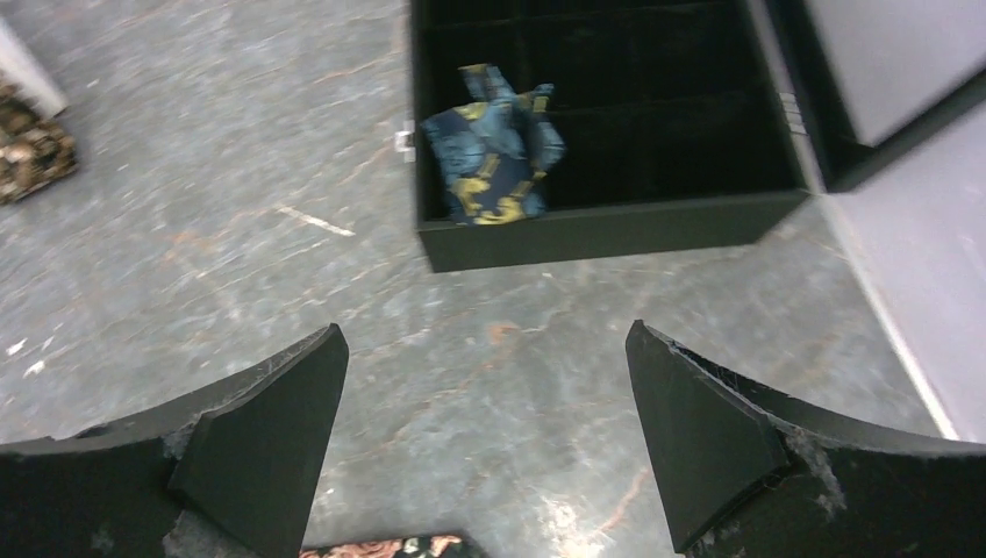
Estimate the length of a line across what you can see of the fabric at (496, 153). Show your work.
True size ≈ 9.7 cm
Endpoints: (479, 64), (509, 221)
Size in pixels = √((509 − 479)² + (221 − 64)²) = 160 px
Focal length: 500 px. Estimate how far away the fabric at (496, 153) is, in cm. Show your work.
Distance from the camera = focal length × true size ÷ size in pixels = 500 × 9.7 ÷ 160 = 30.3 cm
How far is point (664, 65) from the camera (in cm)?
36.8
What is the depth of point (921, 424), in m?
0.325
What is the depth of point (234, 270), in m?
0.376
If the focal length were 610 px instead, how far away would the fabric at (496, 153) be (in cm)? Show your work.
Distance from the camera = focal length × true size ÷ size in pixels = 610 × 9.7 ÷ 160 = 37.0 cm
